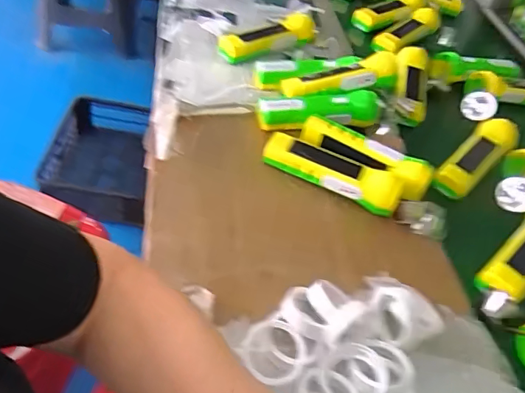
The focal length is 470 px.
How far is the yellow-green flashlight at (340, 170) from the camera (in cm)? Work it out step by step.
Endpoints: (268, 139), (400, 200)
Real span ≈ 17.9 cm
Apparent span = √((400 − 268)² + (200 − 139)²) = 145 px
Distance from the camera = focal length × real span ÷ apparent span = 470 × 17.9 ÷ 145 = 58.0 cm
